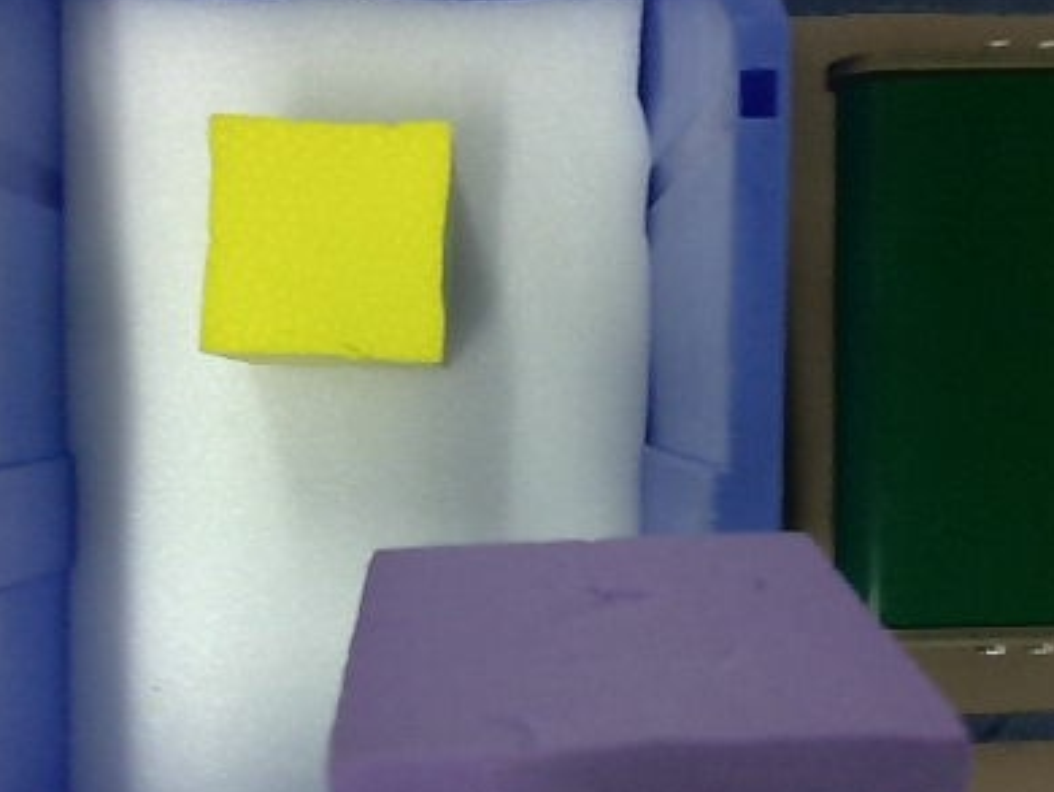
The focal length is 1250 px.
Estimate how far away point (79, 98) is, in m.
0.364
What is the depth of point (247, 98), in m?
0.367
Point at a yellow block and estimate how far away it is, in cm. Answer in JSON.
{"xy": [331, 209], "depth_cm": 30.8}
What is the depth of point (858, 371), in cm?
34.1
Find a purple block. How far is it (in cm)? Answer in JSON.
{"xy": [649, 782], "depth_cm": 11.2}
